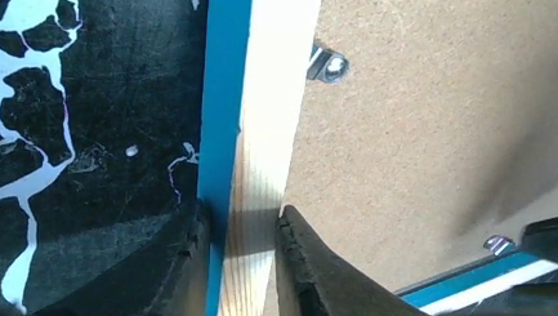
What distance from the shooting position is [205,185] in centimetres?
14.0

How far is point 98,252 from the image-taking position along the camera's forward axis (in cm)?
14.8

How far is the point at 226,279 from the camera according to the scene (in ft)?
0.508

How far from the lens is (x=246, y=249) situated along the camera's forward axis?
151 millimetres

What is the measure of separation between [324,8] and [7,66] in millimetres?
65

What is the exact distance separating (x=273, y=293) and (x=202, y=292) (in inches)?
1.87

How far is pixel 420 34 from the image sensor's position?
0.137m

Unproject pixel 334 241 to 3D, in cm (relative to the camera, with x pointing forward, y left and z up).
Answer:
(18.0, -1.7, -2.7)

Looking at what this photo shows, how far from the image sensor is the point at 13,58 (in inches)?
4.09

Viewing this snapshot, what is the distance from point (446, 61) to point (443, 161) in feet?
0.137

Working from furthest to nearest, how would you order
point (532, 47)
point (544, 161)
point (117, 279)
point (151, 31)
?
point (544, 161)
point (532, 47)
point (151, 31)
point (117, 279)

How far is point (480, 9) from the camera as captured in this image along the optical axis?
0.141m

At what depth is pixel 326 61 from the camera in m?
0.128

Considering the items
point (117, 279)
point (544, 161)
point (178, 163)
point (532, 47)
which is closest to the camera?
point (117, 279)

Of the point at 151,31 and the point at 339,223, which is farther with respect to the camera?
the point at 339,223

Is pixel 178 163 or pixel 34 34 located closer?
pixel 34 34

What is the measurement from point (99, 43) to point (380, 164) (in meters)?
0.088

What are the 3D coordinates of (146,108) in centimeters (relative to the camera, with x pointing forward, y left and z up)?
(12.6, 3.1, 1.1)

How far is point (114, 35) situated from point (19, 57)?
0.019m

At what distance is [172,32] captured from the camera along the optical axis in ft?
0.382

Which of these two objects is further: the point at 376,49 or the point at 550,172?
the point at 550,172

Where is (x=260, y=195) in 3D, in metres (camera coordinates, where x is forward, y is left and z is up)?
(0.140, 0.005, -0.009)
